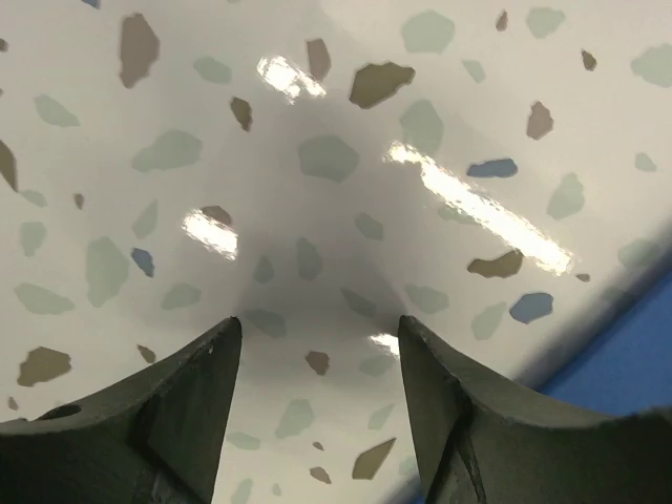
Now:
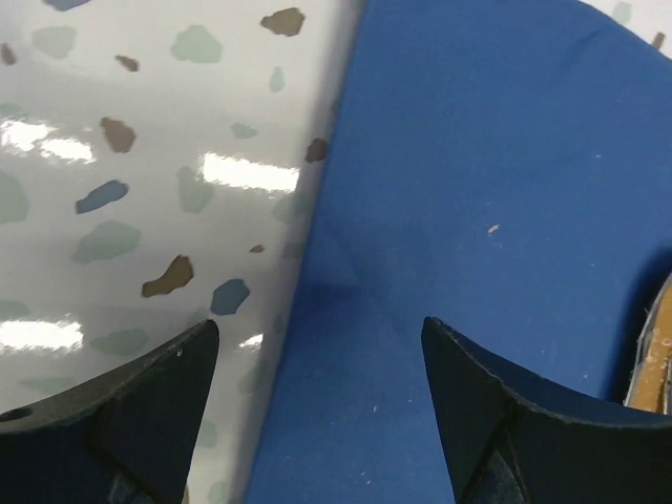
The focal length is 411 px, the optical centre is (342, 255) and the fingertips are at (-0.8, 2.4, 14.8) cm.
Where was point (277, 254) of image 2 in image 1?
[597, 291]
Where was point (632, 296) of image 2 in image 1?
out of view
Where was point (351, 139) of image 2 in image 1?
out of view
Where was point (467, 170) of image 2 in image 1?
out of view
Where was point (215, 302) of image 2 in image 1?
[517, 306]
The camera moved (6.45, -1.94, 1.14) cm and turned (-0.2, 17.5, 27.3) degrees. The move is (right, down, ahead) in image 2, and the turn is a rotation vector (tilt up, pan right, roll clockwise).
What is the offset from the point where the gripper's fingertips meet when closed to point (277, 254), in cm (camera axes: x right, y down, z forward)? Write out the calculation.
Same point in image 1: (597, 291)
Lens distortion: small
With the camera's turn undone = (597, 291) rotated by (0.2, -17.5, -27.3) degrees = (440, 206)
Parallax in x = 440 − 277 = 163 px
Pixels from centre = 440 − 342 = 98 px
Depth = (focal length × move right − pixels from centre × move ahead) / parallax = (411 × 6.45 − 98 × 1.14) / 163 = (2650.95 − 111.72) / 163 = 2539.23 / 163 = 15.6 cm
Right of the camera = (x − centre x) × depth / focal length = (277 − 342) × 15.6 / 411 = -2.5 cm
Down from the camera = (y − centre y) × depth / focal length = (254 − 255) × 15.6 / 411 = 0.0 cm
Offset = (right, down, depth) − fingertips = (-2.5, 0.0, 15.6) − (-0.8, 2.4, 14.8) = (-1.7, -2.4, 0.8) cm
Between the fingers? no
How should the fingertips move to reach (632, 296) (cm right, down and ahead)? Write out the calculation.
Same point in image 1: out of view, so can't triangulate
Depth by eye ≈ 24.9 cm
Right of the camera ≈ 17.8 cm
Down from the camera ≈ 2.5 cm
Offset = (right, down, depth) − fingertips = (17.8, 2.5, 24.9) − (-0.8, 2.4, 14.8) = (18.6, 0.1, 10.1) cm
Between the fingers? no
